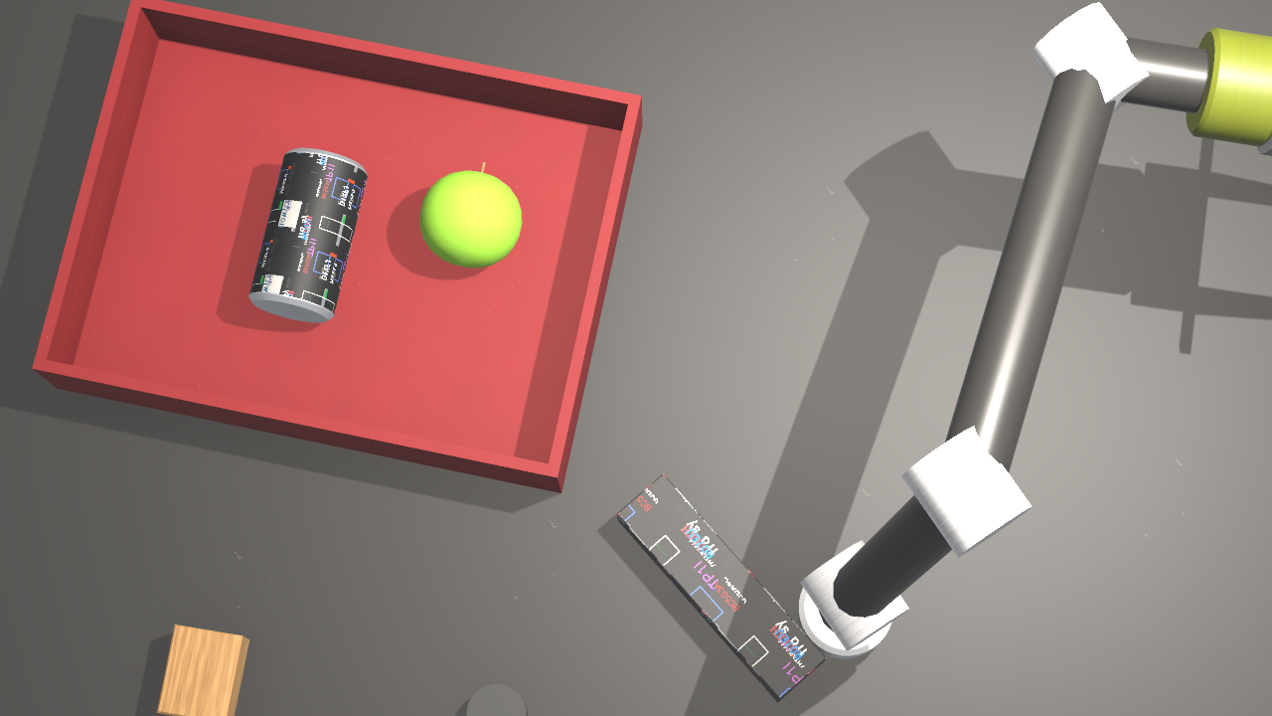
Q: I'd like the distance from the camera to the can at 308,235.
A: 1.83 meters.
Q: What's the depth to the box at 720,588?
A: I'd estimate 1.80 meters.
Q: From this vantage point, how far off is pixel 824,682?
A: 1.82 meters.
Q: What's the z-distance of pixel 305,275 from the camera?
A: Roughly 1.82 meters from the viewpoint.
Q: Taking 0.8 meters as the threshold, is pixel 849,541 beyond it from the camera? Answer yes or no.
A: Yes.
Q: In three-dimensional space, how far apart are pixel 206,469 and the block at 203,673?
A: The distance is about 0.16 meters.
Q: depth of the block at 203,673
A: Looks like 1.79 meters.
